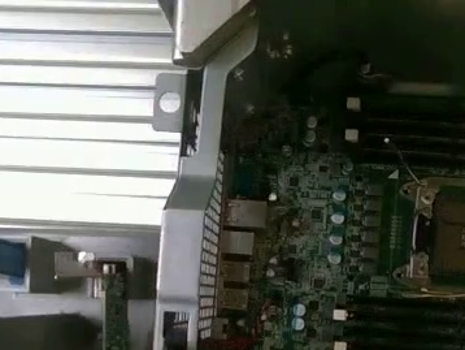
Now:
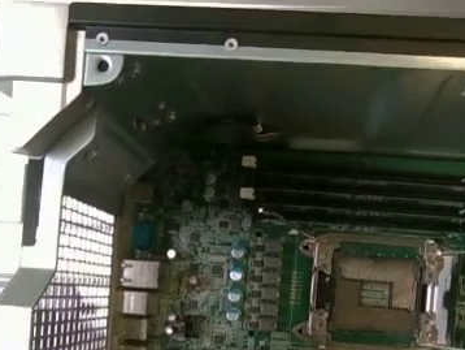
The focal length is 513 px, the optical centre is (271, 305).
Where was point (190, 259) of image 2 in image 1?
[289, 204]
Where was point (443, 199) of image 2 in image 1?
out of view
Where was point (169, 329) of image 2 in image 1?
[271, 272]
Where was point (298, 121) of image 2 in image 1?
[413, 57]
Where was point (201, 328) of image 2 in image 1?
[301, 272]
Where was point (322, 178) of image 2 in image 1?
[422, 123]
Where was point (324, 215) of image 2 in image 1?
[424, 159]
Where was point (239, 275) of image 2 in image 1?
[341, 218]
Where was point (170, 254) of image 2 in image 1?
[272, 197]
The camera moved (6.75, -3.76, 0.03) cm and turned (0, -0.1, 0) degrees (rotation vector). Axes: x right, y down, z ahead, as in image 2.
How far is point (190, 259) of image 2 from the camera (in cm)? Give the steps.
Match in image 1: (289, 204)
Lens distortion: small
With the camera's turn undone = (289, 204) rotated by (0, 0.1, 0) degrees = (290, 204)
Shift in x = 290 − 190 = 100 px
Pixels from centre = 290 − 271 = 19 px
Depth = (focal length × move right − pixels from centre × move ahead) ÷ shift = (513 × 6.75 − 19 × 0.03) ÷ 100 = (3462.75 − 0.57) ÷ 100 = 3462.18 ÷ 100 = 34.6 cm
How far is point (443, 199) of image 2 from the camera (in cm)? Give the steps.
Match in image 1: out of view, so can't triangulate
Estimated depth ≈ 33.5 cm
